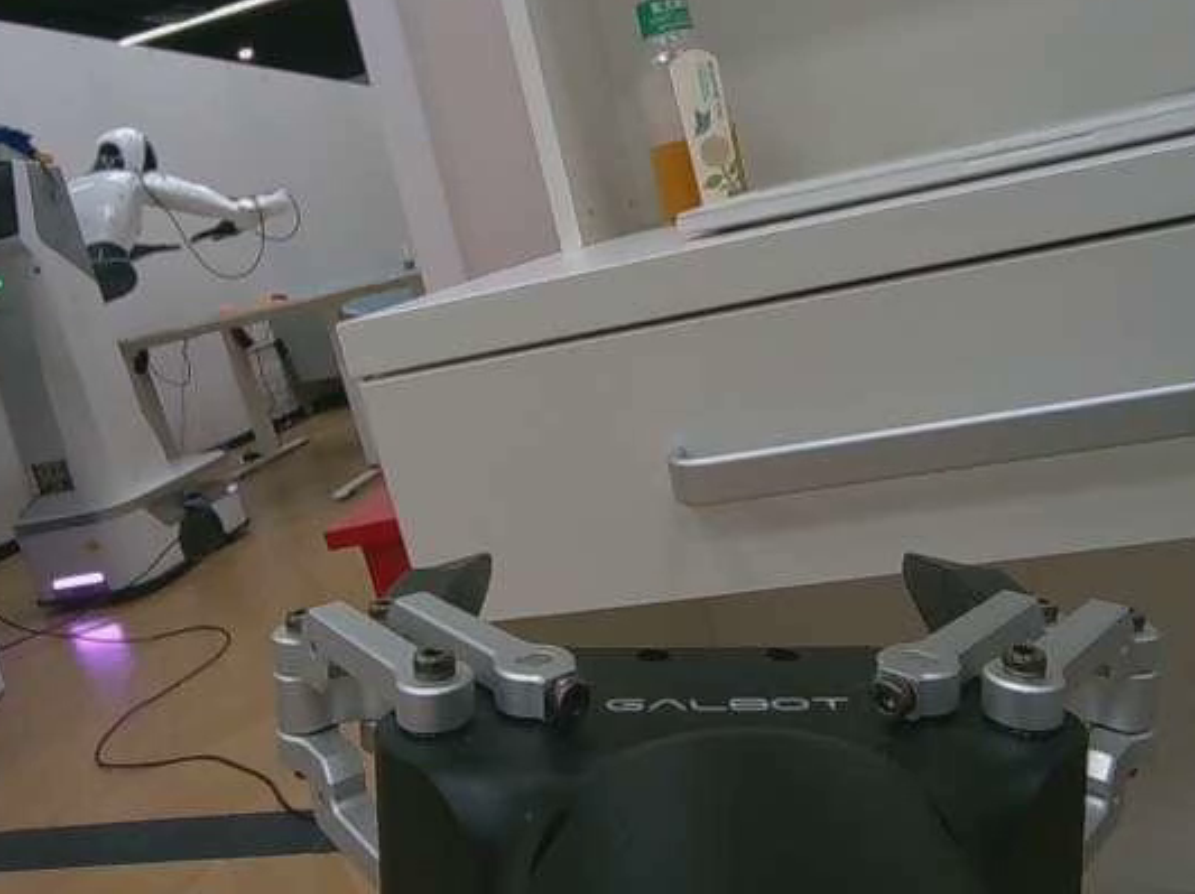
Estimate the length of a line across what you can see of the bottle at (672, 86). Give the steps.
True size ≈ 6.1 cm
Opposite edges: (641, 92), (720, 77)
Size in the image = √((720 - 641)² + (92 - 77)²) = 80 px
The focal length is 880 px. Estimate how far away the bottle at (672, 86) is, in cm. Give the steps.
Distance from the camera = focal length · true size / size in the image = 880 · 6.1 / 80 = 67.1 cm
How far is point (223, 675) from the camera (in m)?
1.867
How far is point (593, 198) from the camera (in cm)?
74.2
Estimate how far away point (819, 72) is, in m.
0.848
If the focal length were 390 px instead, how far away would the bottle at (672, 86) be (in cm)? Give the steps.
Distance from the camera = focal length · true size / size in the image = 390 · 6.1 / 80 = 29.7 cm
